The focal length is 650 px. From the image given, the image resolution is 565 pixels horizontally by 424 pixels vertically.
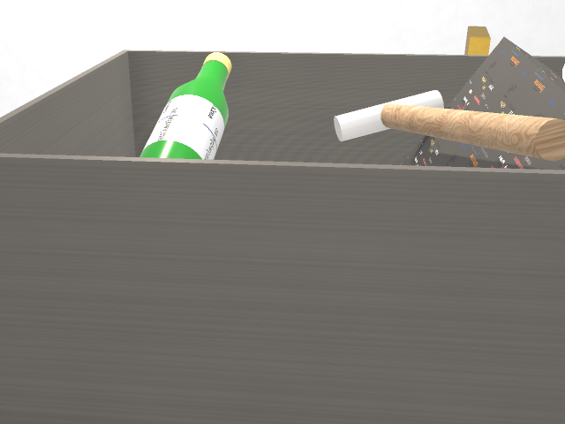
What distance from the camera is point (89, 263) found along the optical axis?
397 millimetres

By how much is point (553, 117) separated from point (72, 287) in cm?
35.5

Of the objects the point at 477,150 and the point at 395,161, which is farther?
the point at 395,161

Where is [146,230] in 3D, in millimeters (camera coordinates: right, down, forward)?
(-81, 11, 386)

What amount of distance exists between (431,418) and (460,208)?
0.15 m

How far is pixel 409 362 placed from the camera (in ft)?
1.34

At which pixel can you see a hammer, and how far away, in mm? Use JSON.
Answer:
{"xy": [462, 126], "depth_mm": 483}

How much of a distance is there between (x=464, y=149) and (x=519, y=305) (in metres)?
0.23

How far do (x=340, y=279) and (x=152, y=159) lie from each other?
5.18 inches

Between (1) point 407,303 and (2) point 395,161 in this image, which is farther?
(2) point 395,161

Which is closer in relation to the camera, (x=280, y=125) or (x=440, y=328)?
(x=440, y=328)

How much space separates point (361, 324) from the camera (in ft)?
1.32

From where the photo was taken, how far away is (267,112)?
75.5cm

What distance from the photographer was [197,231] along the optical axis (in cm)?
38.4

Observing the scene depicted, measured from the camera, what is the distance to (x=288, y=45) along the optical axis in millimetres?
2870

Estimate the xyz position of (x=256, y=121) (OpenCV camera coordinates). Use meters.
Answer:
(-0.031, -0.106, 0.760)

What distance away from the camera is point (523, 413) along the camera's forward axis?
0.42 metres

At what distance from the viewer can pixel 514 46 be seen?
2.019 ft
